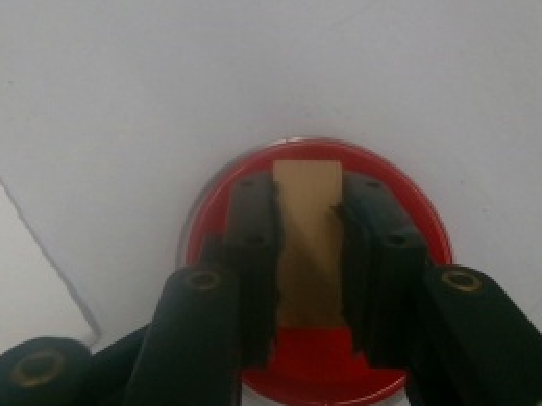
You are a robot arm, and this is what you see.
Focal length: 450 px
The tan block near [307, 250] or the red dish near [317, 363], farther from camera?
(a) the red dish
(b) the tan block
a
